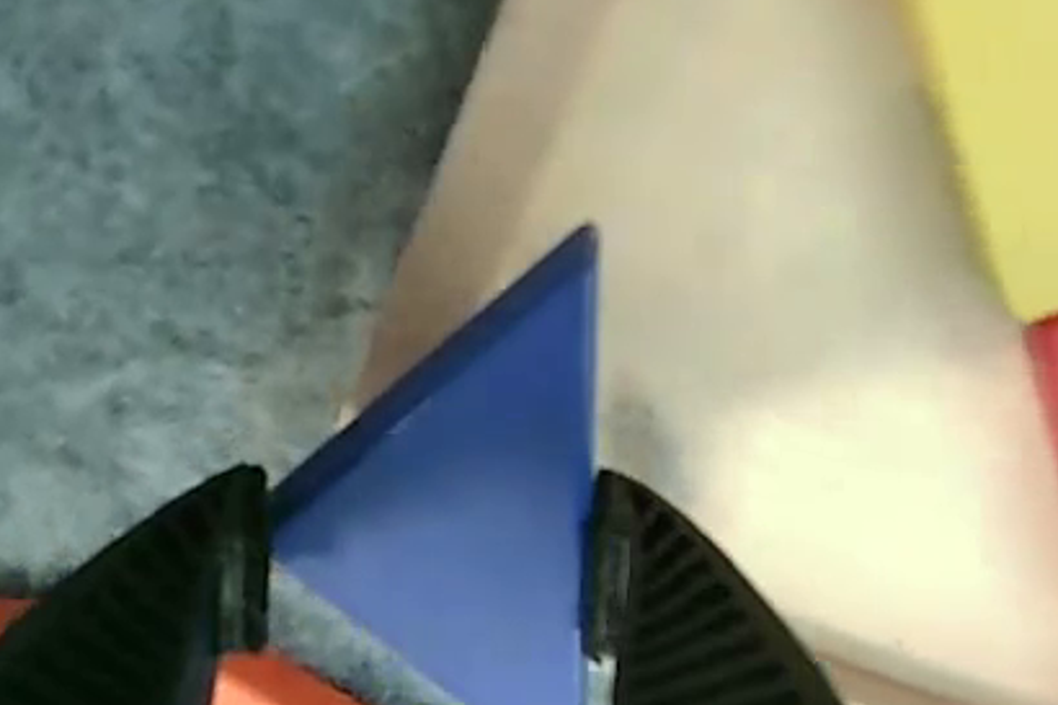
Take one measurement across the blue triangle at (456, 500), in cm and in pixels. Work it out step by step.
Physical size ~ 3.2 cm
Opposite edges: (277, 494), (592, 506)
Apparent size = sqrt((592 - 277)**2 + (506 - 494)**2) = 315 px
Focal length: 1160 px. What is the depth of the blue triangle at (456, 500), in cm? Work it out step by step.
Distance from the camera = focal length * physical size / apparent size = 1160 * 3.2 / 315 = 11.8 cm
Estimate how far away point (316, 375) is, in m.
0.14
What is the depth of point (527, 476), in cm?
11.3
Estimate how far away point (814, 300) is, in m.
0.13
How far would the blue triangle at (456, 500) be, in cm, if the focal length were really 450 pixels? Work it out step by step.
Distance from the camera = focal length * physical size / apparent size = 450 * 3.2 / 315 = 4.6 cm
